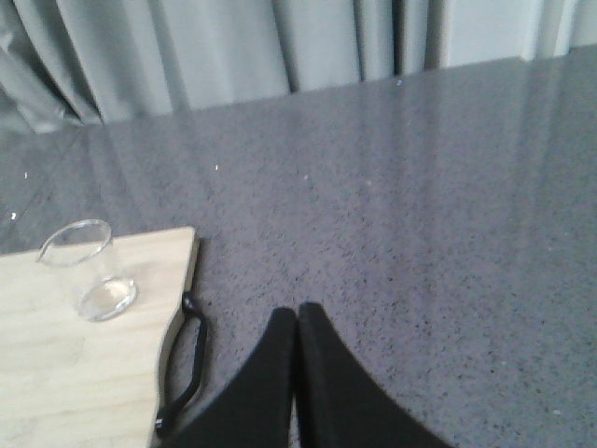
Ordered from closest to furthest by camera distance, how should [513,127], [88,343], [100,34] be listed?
1. [88,343]
2. [513,127]
3. [100,34]

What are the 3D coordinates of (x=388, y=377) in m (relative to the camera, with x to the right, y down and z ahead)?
(0.055, 0.104, 0.293)

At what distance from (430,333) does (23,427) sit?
265 mm

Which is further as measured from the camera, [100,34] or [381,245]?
[100,34]

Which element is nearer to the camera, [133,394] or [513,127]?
[133,394]

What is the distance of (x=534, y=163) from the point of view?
466mm

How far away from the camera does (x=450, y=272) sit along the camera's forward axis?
0.361 m

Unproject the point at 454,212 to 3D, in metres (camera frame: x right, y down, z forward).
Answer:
(0.140, -0.002, 0.420)

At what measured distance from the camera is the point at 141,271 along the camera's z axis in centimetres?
38.5

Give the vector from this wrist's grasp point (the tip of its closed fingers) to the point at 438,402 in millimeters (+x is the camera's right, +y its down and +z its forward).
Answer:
(81, 81, 158)

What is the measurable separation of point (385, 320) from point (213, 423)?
0.277 meters

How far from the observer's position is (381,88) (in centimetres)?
67.6

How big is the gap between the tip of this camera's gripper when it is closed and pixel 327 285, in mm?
251

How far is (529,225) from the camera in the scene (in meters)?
0.393

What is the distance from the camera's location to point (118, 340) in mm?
326

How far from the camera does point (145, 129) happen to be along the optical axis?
672 millimetres

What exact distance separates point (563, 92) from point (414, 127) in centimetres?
19.9

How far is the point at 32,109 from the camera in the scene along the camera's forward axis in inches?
27.32

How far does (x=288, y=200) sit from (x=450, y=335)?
22.0cm

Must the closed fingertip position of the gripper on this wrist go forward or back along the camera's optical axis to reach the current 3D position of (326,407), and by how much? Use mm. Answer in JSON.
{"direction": "back", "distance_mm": 45}

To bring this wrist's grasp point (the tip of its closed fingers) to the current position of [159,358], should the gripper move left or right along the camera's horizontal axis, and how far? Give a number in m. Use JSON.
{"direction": "left", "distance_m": 0.097}

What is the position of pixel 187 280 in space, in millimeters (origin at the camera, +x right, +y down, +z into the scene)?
(-95, 54, 375)

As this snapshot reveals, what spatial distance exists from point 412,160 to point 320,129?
0.145 m

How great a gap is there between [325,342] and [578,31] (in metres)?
0.780

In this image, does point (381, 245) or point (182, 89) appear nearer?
point (381, 245)

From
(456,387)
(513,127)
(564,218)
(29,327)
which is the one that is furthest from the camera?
(513,127)

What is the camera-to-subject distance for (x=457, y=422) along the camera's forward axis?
264 mm
